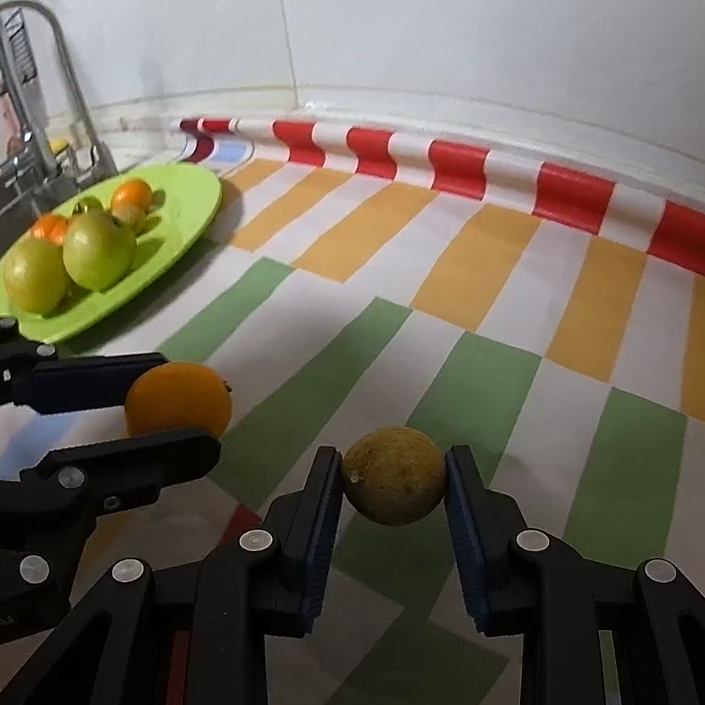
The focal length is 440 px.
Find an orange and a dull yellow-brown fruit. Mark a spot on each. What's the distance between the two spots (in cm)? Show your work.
Orange: pixel (179, 398), depth ≈ 11.7 cm
Dull yellow-brown fruit: pixel (395, 475), depth ≈ 10.4 cm
Gap in the image plane ≈ 6.6 cm
Depth gap = 11.7 - 10.4 = 1.3 cm
Straight-line distance = sqrt(gap in the image plane^2 + depth gap^2) = sqrt(6.6^2 + 1.3^2) = 6.7 cm
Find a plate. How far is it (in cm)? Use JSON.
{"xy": [189, 202], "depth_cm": 27.6}
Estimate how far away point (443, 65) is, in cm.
23.6
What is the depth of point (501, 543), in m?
0.078
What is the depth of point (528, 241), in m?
0.237
